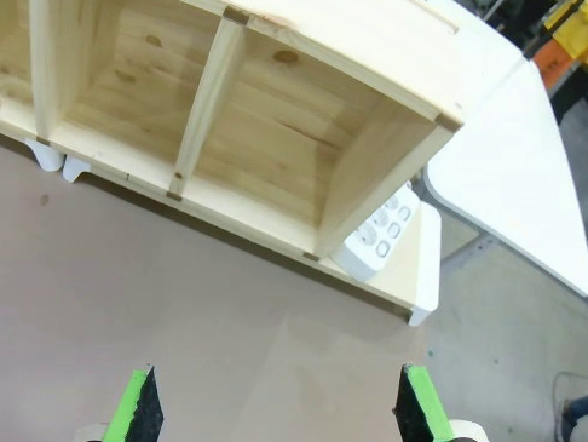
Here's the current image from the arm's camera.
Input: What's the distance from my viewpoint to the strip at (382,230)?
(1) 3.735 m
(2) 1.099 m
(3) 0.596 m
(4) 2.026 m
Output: 3
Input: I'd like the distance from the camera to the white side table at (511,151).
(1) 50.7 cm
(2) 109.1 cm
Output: 2
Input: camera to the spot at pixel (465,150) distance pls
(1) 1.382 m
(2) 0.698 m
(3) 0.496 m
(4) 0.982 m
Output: 4
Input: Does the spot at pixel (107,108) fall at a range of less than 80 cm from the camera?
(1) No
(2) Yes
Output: 2
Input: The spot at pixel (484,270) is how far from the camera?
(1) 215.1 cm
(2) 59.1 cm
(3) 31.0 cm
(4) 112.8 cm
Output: 1
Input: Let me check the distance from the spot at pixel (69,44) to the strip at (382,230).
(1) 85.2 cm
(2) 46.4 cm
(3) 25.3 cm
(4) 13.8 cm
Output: 2
